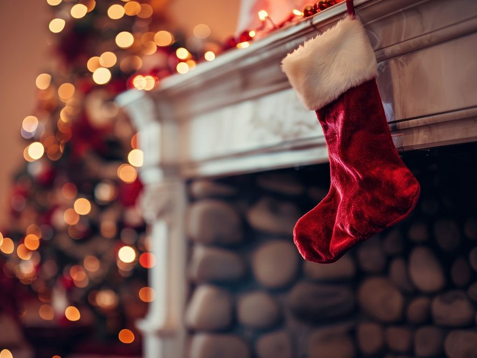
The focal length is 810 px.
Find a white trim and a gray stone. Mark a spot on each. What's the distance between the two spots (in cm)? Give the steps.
White trim: pixel (331, 64), depth ~ 150.4 cm
Gray stone: pixel (321, 301), depth ~ 198.1 cm
Difference in the image plane ~ 51.2 cm
Depth difference = 198.1 - 150.4 = 47.7 cm
Total distance = sqrt(difference in the image plane**2 + depth difference**2) = sqrt(51.2**2 + 47.7**2) = 70.0 cm
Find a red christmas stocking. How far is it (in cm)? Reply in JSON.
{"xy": [350, 144], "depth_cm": 149.9}
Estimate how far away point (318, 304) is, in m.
1.979
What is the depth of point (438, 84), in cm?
140.6
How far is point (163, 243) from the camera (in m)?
2.189
